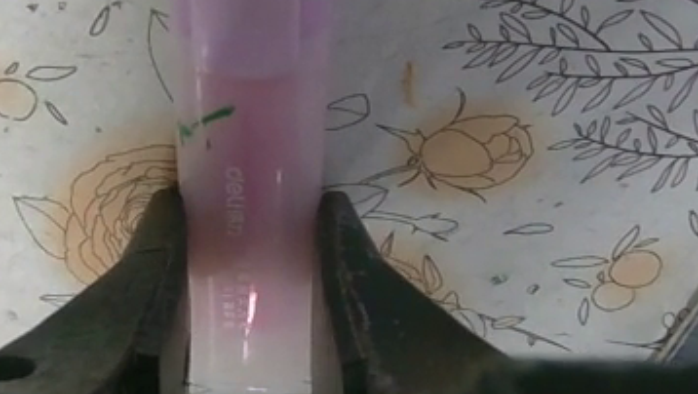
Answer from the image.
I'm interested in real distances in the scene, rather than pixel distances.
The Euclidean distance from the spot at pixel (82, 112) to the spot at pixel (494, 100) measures 0.069 meters.
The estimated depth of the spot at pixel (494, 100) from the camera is 0.143 meters.
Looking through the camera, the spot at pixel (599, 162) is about 0.153 meters away.
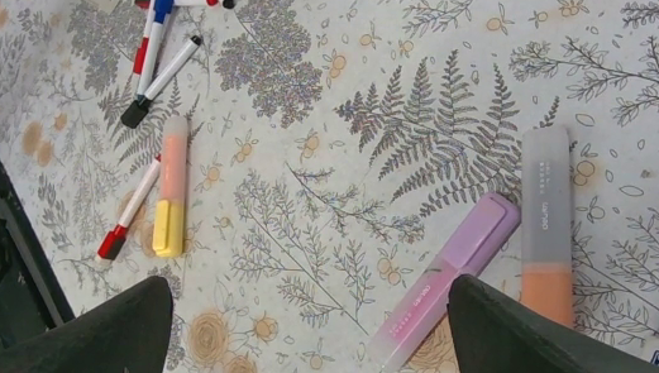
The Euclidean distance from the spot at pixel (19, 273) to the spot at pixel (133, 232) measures 0.175 meters.
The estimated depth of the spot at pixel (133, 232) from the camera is 0.473 meters.
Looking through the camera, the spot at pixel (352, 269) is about 0.349 meters away.
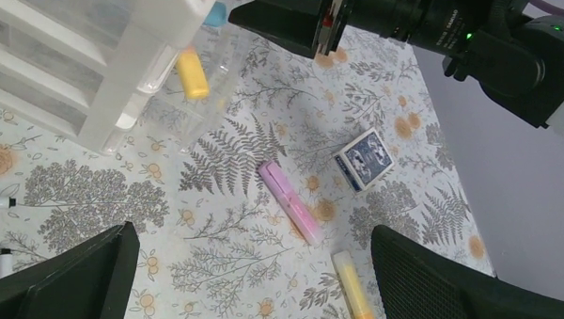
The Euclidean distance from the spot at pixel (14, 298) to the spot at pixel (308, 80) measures 0.545 meters.
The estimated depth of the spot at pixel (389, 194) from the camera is 0.615 meters.
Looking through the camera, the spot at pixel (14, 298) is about 0.074 meters away.
